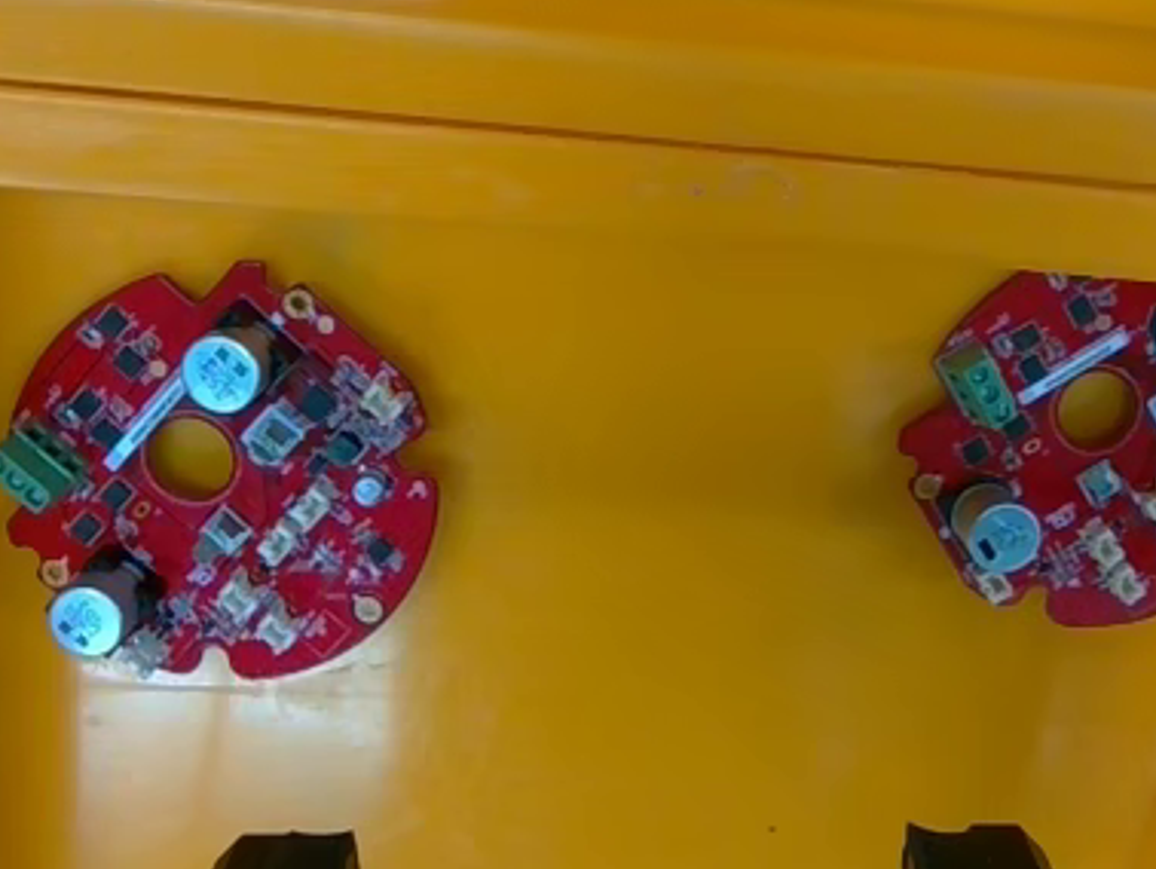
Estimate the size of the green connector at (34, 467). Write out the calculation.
True span ≈ 1.6 cm
Endpoints: (7, 440), (63, 496)
Span in the image = √((63 - 7)² + (496 - 440)²) = 79 px
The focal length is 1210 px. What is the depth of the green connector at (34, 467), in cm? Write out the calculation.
Distance = focal length × true span / span in the image = 1210 × 1.6 / 79 = 24.5 cm
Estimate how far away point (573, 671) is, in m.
0.292
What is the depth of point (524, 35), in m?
0.177
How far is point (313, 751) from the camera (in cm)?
29.3
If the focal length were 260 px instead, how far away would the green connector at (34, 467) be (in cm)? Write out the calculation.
Distance = focal length × true span / span in the image = 260 × 1.6 / 79 = 5.3 cm
